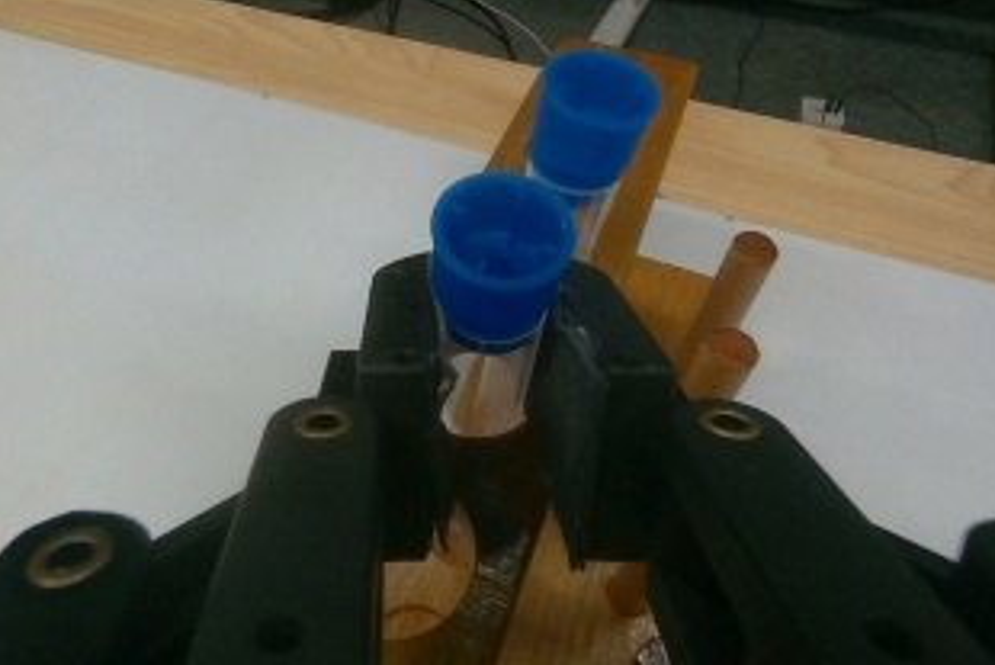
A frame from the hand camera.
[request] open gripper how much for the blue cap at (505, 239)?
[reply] 0.5 inches
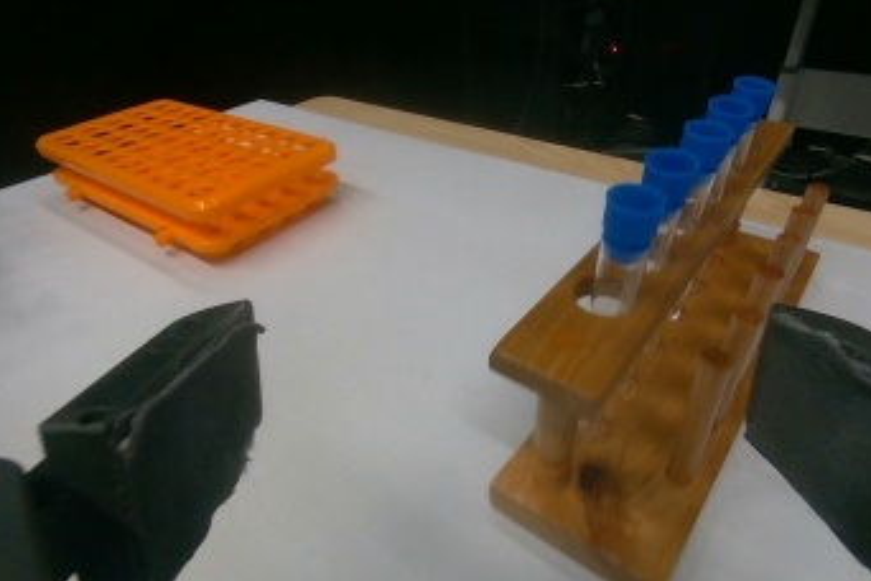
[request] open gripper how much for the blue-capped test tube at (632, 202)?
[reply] 0.5 inches
